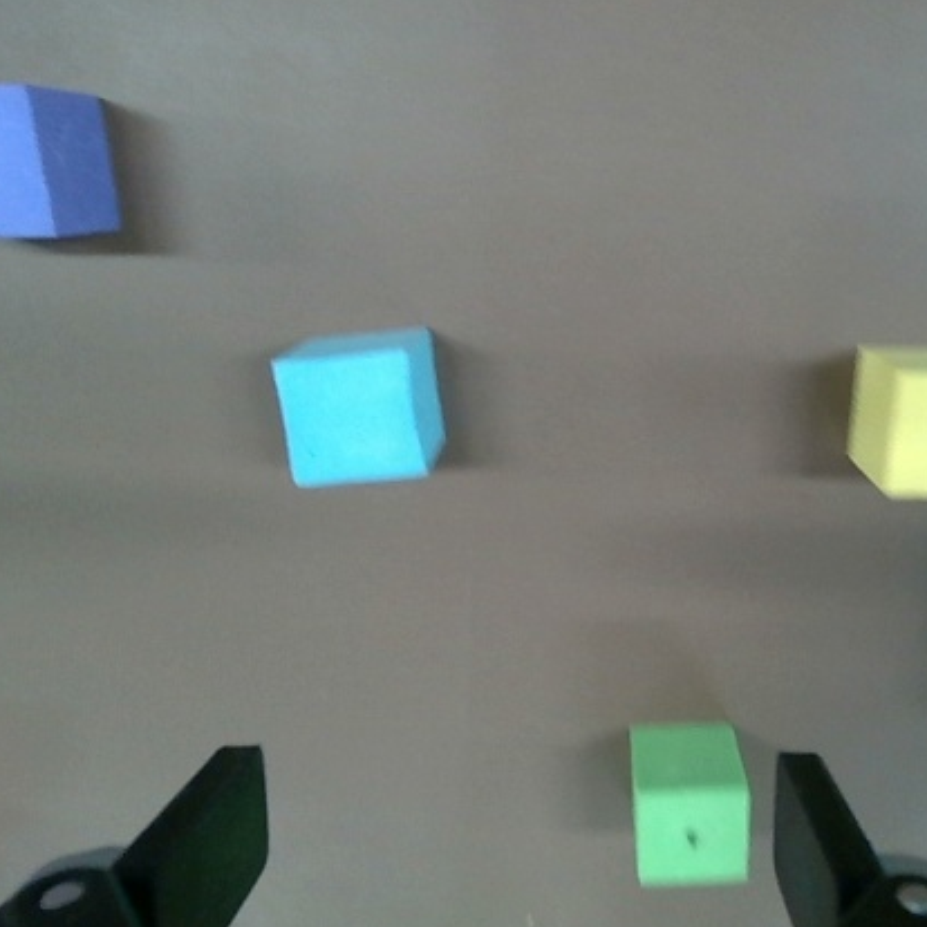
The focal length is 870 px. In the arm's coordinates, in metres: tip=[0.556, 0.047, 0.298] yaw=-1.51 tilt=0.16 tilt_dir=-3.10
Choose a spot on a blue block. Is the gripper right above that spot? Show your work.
Blue block: at (1, 160)
Spot straight below the gripper: (560, 409)
Error right in the image ≈ -0.232 m
Error up in the image ≈ 0.125 m
Image right, in the arm's axes = (cos(yaw), sin(yaw)) = (cos(-1.51), sin(-1.51)) = (0.061, -0.998)
Image up, in the arm's axes = (-sin(yaw), cos(yaw)) = (0.998, 0.061)
Move = error right × image right + error up × image up = -0.232 × (0.061, -0.998) + 0.125 × (0.998, 0.061) = (0.111, 0.239) m
Target = tip + move = (0.556, 0.047) + (0.111, 0.239) = (0.667, 0.286) m
Length of the move = √(0.111² + 0.239²) = 0.264 m
Lined up (within 0.02 m)? 0.264 ≥ 0.02, so no
